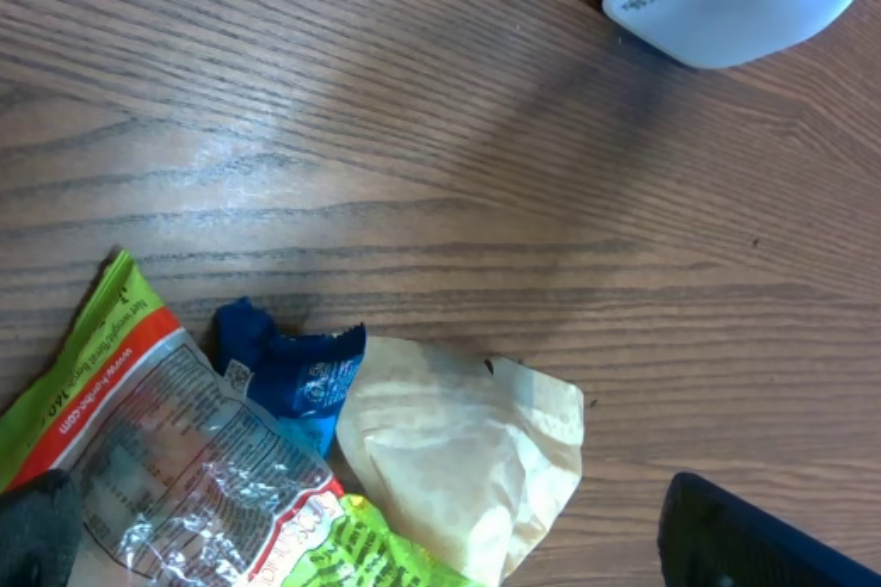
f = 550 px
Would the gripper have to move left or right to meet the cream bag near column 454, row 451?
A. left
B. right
B. right
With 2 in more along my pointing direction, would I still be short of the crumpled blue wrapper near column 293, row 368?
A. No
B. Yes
B. Yes
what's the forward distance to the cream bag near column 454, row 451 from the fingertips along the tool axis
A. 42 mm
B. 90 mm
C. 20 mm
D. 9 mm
B. 90 mm
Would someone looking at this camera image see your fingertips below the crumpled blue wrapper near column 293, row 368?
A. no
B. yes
B. yes
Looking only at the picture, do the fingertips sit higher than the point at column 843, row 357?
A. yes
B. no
B. no
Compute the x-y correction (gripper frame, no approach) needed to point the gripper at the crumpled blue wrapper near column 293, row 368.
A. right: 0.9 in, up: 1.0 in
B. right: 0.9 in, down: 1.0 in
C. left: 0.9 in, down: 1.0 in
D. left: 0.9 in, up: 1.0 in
C. left: 0.9 in, down: 1.0 in
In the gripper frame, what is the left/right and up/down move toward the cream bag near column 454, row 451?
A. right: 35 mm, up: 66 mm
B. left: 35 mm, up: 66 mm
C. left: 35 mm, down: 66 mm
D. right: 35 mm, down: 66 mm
D. right: 35 mm, down: 66 mm
